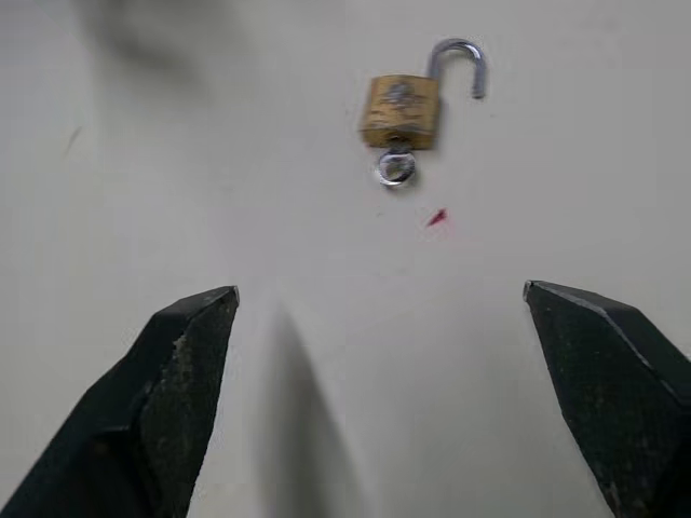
Query: Judging from the image, how far is pixel (464, 91) from pixel (230, 298)? I need it in inches. A rough figure will do. Format: JSON
Result: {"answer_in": 4}
Query: how far away is pixel (618, 308) from the key at (395, 168)
I need it in inches. A rough figure will do. Format: JSON
Result: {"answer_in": 3}
Query: Is pixel (133, 405) or the key at (395, 168) the nearer one? Format: JSON
Result: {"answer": "pixel (133, 405)"}
Query: Is pixel (395, 301) further away from the camera than pixel (464, 91)? Format: JSON
Result: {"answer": false}
